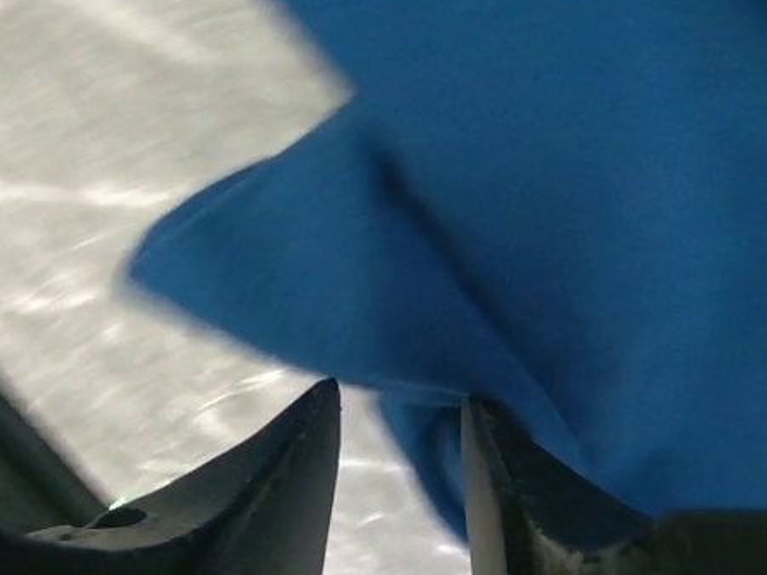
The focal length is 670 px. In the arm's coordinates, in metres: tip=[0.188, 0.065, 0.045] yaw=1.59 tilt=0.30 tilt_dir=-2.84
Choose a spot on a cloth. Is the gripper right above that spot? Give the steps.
Cloth: pixel (587, 204)
Going straight down, the gripper lands at: (399, 384)
Gap right in the picture ≈ 0.040 m
Gap up in the picture ≈ 0.035 m
Picture right, in the arm's axes = (cos(yaw), sin(yaw)) = (cos(1.59), sin(1.59)) = (-0.019, 1.000)
Picture up, in the arm's axes = (-sin(yaw), cos(yaw)) = (-1.000, -0.019)
Move = gap right × picture right + gap up × picture up = 0.040 × (-0.019, 1.000) + 0.035 × (-1.000, -0.019) = (-0.036, 0.039) m
Goal = tip + move = (0.188, 0.065) + (-0.036, 0.039) = (0.152, 0.104) m
Distance to move = √((-0.036)² + 0.039²) = 0.053 m
Lined up (within 0.02 m)? 0.053 ≥ 0.02, so no
